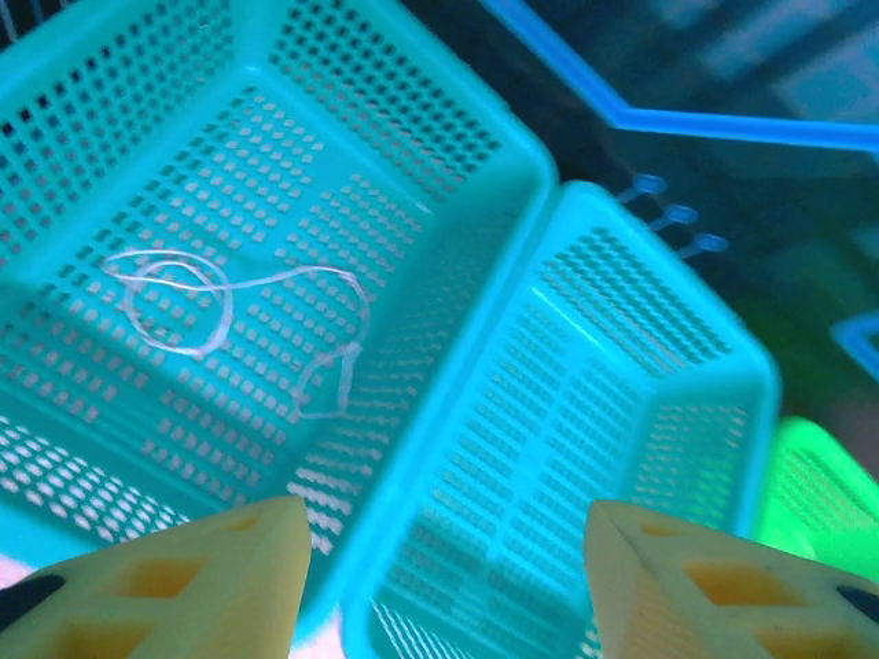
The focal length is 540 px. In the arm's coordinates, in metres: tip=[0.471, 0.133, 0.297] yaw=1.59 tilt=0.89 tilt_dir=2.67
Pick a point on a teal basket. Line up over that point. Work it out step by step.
Teal basket: at (264, 137)
Going straight down, the gripper lands at: (222, 492)
Error right in the picture ≈ 0.000 m
Error up in the picture ≈ 0.251 m
Picture right, in the arm's axes = (cos(yaw), sin(yaw)) = (cos(1.59), sin(1.59)) = (-0.019, 1.000)
Picture up, in the arm's axes = (-sin(yaw), cos(yaw)) = (-1.000, -0.019)
Move = error right × picture right + error up × picture up = 0.000 × (-0.019, 1.000) + 0.251 × (-1.000, -0.019) = (-0.251, -0.005) m
New position = tip + move = (0.471, 0.133) + (-0.251, -0.005) = (0.220, 0.128) m
Length of the move = √((-0.251)² + (-0.005)²) = 0.251 m
Lined up before the move (within 0.02 m)? 0.251 ≥ 0.02, so no
